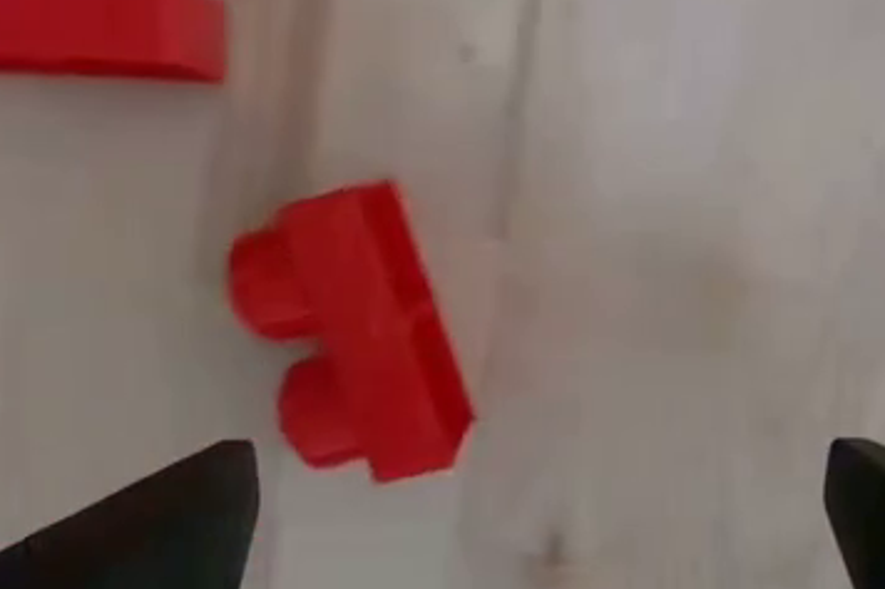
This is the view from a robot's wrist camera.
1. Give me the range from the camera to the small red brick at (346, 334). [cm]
16.9 cm
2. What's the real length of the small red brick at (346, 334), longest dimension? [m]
0.062 m
